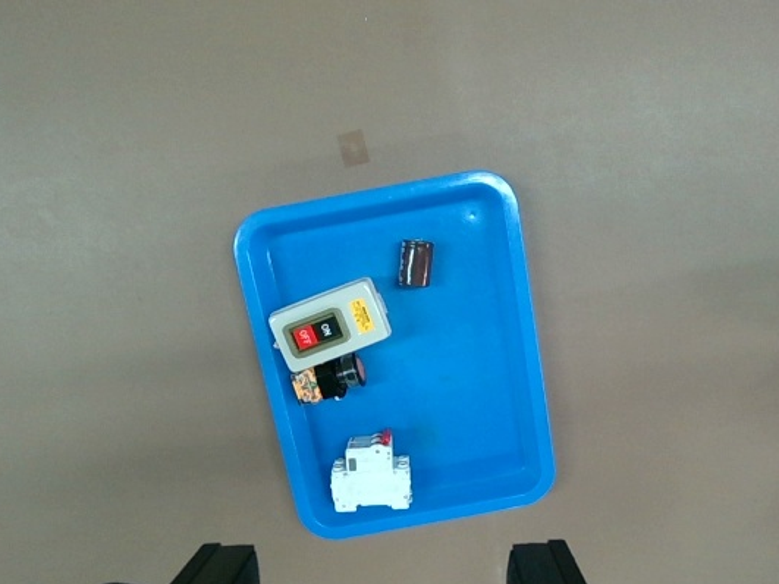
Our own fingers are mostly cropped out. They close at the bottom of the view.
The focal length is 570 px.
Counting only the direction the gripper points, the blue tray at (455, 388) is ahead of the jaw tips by 41.7 cm.
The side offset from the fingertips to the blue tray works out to 4.6 cm right.
